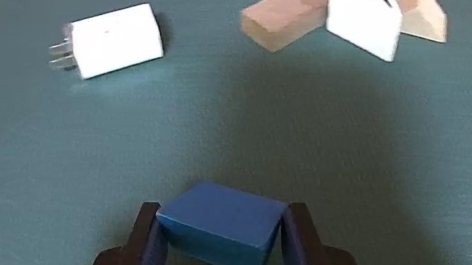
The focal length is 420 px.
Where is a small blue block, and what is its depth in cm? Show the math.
Position in the image: (223, 226)
Edges: (164, 205), (273, 242)
Apparent size = sqrt((273 - 164)^2 + (242 - 205)^2) = 115 px
Actual size: about 3.1 cm
Depth = focal length * actual size / apparent size = 420 * 3.1 / 115 = 11.3 cm
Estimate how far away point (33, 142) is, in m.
0.187
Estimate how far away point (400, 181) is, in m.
0.159
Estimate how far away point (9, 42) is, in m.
0.248
